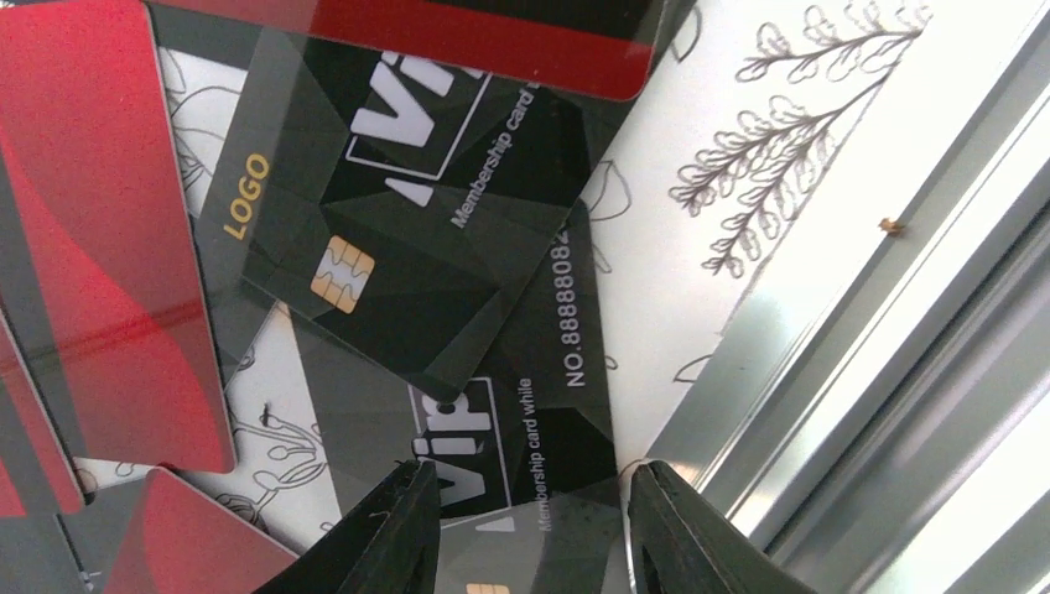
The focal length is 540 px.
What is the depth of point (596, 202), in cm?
7.7
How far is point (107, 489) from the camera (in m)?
0.115
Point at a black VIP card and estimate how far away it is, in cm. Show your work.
Position in the image: (406, 163)
Opposite edges: (244, 88), (541, 259)
Size in the image = sqrt((541 - 244)^2 + (259 - 88)^2) = 343 px
Real size: about 5.4 cm
Distance = focal length * real size / size in the image = 540 * 5.4 / 343 = 8.5 cm
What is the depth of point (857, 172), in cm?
9.0
